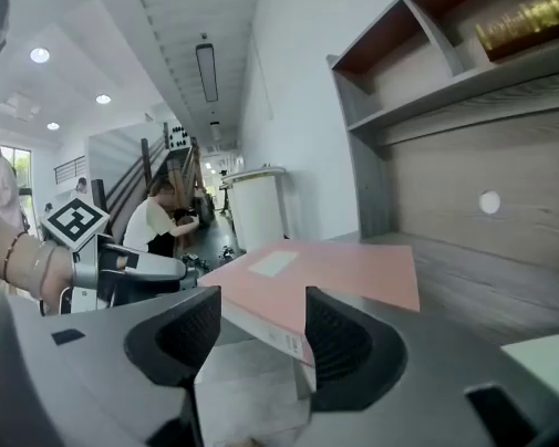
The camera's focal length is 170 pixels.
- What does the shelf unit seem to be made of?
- Wood or wood-effect board
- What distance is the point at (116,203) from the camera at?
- ~2.111m
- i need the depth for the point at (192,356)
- ~0.066m
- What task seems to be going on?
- A hand-held gripper seems to be gripping or moving a flat pink box beside a wooden shelf unit.
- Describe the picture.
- A gripper's dark fingers are at a flat pink box near a wooden shelf unit, with another hand-held device on the left and a person crouching by a staircase in a white room behind.
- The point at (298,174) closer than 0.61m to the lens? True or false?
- false
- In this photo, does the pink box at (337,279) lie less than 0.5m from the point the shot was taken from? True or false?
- true
